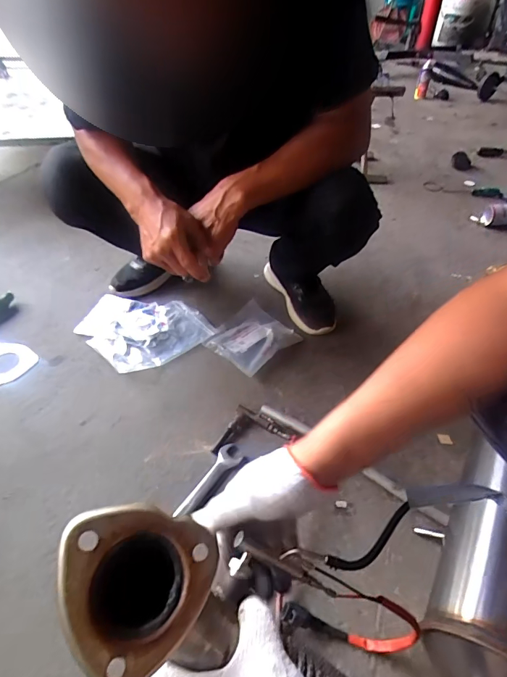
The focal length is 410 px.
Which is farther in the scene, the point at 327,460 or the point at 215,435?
the point at 215,435

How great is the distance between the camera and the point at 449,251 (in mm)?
1225

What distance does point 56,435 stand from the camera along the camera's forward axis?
0.71 meters

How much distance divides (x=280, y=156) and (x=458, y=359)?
417mm

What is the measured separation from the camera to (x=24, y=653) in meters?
0.49

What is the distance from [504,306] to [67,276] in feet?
3.25

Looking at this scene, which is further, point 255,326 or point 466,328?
point 255,326

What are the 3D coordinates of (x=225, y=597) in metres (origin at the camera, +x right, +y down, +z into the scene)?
(-0.024, 0.220, 0.351)

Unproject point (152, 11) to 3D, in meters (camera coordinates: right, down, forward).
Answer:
(-0.088, -0.283, 0.358)

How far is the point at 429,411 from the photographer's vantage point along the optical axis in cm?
38.9

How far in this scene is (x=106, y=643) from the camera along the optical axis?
10.81 inches

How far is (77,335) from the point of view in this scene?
88.1cm

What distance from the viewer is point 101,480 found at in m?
0.66

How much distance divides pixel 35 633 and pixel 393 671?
17.32 inches

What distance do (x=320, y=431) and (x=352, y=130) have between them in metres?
0.49

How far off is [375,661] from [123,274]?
87.0 centimetres

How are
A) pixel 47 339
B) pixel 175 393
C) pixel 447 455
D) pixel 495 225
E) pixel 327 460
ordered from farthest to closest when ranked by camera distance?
pixel 495 225 > pixel 47 339 > pixel 175 393 > pixel 447 455 > pixel 327 460

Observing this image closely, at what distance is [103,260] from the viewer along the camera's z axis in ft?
3.58

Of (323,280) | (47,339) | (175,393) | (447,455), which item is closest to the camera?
(447,455)

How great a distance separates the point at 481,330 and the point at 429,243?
96.7 cm

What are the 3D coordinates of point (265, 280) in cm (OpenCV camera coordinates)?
(3.0, -14.9, 105.3)

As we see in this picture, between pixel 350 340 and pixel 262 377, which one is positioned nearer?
pixel 262 377

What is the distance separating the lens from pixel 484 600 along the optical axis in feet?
1.48
